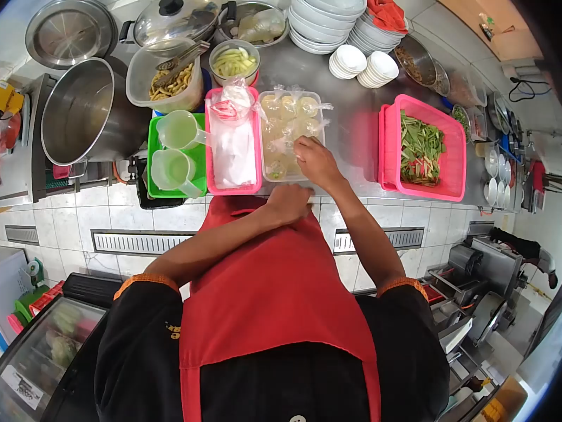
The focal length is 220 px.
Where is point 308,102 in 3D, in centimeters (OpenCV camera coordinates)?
(7.8, -28.7, 51.9)

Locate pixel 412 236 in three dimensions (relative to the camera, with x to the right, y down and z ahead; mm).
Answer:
(1303, 238, 1835)

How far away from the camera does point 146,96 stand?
41.4 centimetres

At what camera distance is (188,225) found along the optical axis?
4.795ft

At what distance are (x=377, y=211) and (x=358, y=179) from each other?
114.9cm

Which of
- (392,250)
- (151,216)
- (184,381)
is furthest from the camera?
(151,216)

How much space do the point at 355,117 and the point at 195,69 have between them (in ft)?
1.629

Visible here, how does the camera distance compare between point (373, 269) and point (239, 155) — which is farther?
point (239, 155)

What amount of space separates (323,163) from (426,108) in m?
0.458

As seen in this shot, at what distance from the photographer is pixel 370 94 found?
60.9cm

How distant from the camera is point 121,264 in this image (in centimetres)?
141.2

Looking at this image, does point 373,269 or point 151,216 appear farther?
point 151,216

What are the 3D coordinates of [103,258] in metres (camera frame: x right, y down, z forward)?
(-1.554, 0.406, 1.396)

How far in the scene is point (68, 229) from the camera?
127.9 centimetres

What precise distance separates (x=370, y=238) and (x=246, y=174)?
13.95 inches

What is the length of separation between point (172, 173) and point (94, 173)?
1.104m

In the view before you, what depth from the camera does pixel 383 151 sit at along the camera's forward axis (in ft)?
1.985

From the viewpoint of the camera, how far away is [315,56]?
0.571 metres

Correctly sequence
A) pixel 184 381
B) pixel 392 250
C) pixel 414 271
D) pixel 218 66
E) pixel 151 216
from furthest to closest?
pixel 414 271, pixel 151 216, pixel 218 66, pixel 392 250, pixel 184 381

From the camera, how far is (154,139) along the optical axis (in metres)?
0.504

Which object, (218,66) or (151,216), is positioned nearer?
(218,66)

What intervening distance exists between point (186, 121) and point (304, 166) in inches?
13.16

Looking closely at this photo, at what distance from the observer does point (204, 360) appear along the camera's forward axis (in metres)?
0.150
